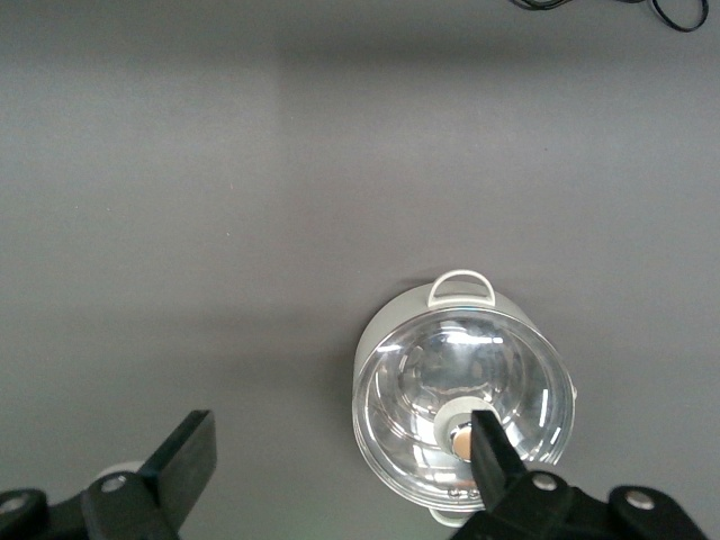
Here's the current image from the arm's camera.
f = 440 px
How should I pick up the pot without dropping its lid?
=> Hold it level by both side handles, since the glass lid could slide off if it tips.
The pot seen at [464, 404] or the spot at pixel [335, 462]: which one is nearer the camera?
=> pot seen at [464, 404]
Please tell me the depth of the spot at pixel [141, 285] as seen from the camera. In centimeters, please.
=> 59.0
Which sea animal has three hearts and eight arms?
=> An octopus.
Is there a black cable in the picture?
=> Yes, near the top right.
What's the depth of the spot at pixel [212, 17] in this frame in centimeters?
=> 53.1
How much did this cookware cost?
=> I can't tell its price from a photo.
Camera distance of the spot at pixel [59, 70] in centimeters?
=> 54.6
